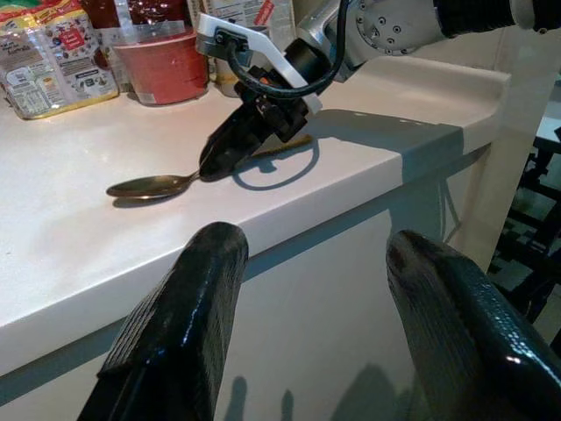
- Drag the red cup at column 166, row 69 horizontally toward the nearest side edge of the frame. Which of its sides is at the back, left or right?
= right
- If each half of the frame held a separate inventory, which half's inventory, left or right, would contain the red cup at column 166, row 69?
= left
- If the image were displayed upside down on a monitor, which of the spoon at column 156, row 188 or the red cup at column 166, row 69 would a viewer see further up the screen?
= the spoon
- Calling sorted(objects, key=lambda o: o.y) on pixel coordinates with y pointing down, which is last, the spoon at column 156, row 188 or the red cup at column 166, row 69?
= the spoon
